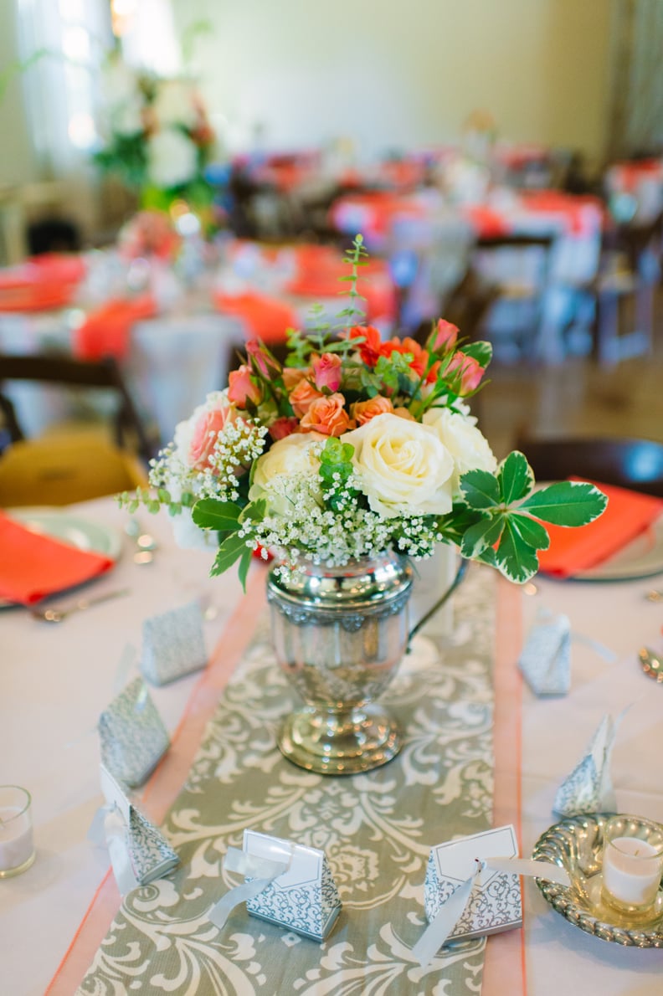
In the real world, how wide is the silver patterned favor box located at [485, 889], in centimeters? Digits only. Answer: 6.2
how long is the thing, the white ribbon bow located at [464, 894]
Report lengths in centimeters. Digits only. Answer: 10.3
Give an estimate of the distance between the silverware on table located at [74, 607] and the silver patterned favor box located at [485, 889]. Report lengths in centimeters. Digits only. Answer: 52.6
